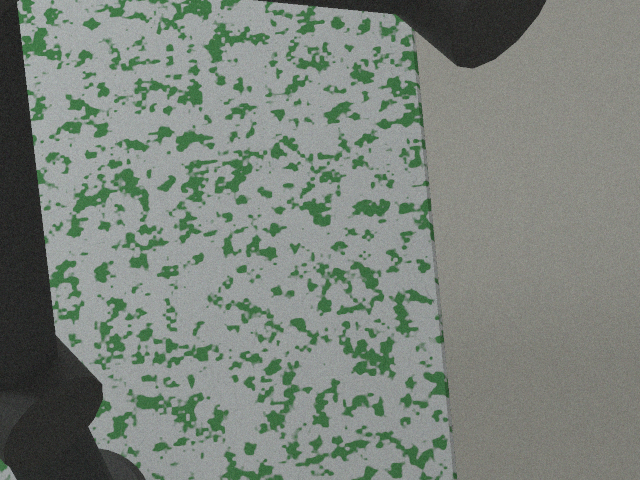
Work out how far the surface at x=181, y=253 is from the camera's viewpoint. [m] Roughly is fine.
1.3 meters.

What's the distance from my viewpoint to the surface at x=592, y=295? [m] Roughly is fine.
2.2 meters.

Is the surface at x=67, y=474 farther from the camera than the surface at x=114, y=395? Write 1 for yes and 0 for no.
0

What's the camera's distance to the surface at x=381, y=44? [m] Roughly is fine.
1.3 meters.

